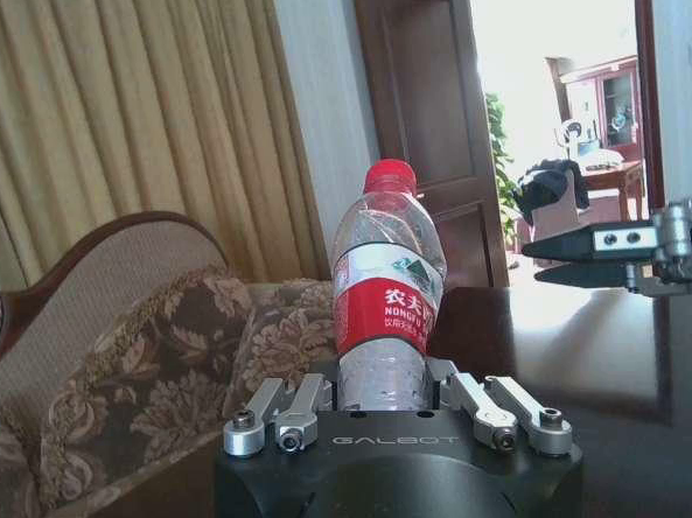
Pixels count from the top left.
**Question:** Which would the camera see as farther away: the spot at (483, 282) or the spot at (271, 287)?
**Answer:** the spot at (483, 282)

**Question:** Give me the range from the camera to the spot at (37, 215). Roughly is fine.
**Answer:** 1.9m

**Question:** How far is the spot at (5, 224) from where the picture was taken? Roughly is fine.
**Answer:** 1.8m

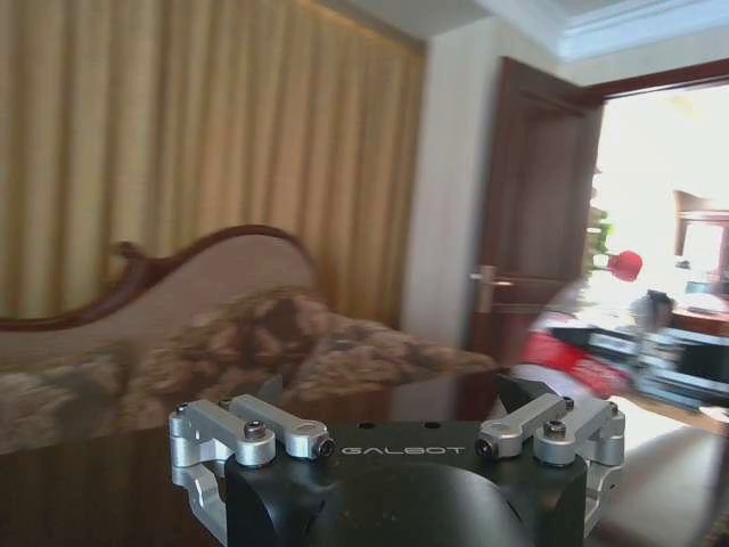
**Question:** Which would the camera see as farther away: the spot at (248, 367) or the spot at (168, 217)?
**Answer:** the spot at (168, 217)

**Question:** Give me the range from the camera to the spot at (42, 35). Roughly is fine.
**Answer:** 1.7m

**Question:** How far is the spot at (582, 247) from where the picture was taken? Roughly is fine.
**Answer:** 2.6m

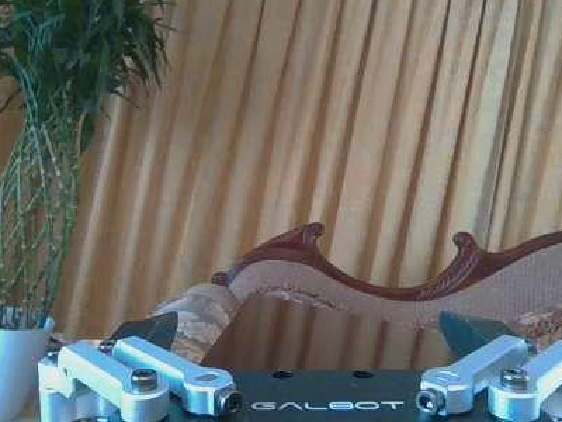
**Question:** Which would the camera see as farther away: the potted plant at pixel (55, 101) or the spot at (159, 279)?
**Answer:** the spot at (159, 279)

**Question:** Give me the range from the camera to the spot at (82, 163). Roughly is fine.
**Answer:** 2.6m

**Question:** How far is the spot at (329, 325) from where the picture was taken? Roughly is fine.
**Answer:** 0.8m

